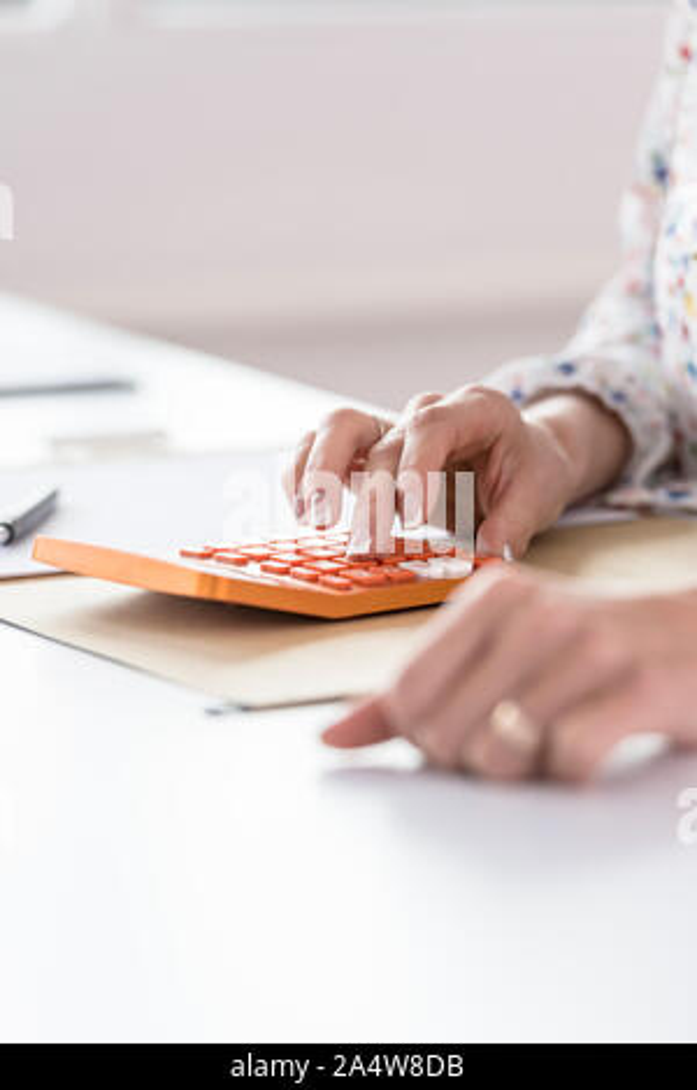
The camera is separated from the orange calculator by 43.0 inches.
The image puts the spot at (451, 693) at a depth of 34.7 inches.
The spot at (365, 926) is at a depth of 31.7 inches.
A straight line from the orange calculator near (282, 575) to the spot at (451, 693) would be 8.8 inches long.
